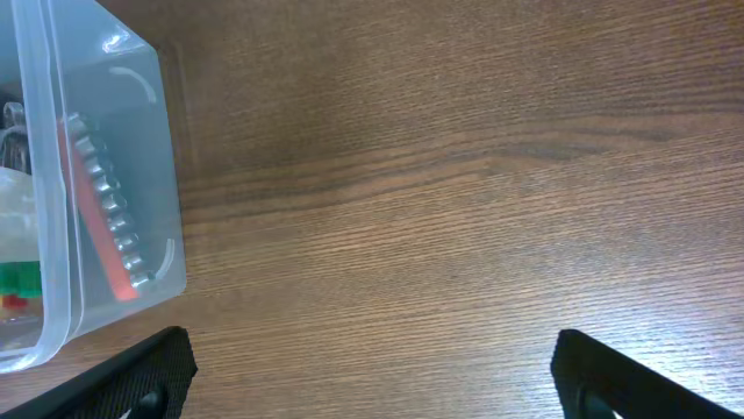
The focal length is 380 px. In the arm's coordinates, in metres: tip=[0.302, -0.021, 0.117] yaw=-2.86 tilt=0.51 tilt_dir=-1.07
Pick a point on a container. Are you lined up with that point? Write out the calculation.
Container: pixel (78, 63)
Where the gripper would land: (395, 282)
Offset right in the image ≈ -0.214 m
Offset up in the image ≈ 0.140 m
Image right, in the arm's axes = (cos(yaw), sin(yaw)) = (cos(-2.86), sin(-2.86)) = (-0.961, -0.278)
Image up, in the arm's axes = (-sin(yaw), cos(yaw)) = (0.278, -0.961)
Move = offset right × image right + offset up × image up = -0.214 × (-0.961, -0.278) + 0.140 × (0.278, -0.961) = (0.245, -0.075) m
Target = tip + move = (0.302, -0.021) + (0.245, -0.075) = (0.547, -0.096) m
Length of the move = √(0.245² + (-0.075)²) = 0.256 m
Lined up (within 0.02 m)? 0.256 ≥ 0.02, so no
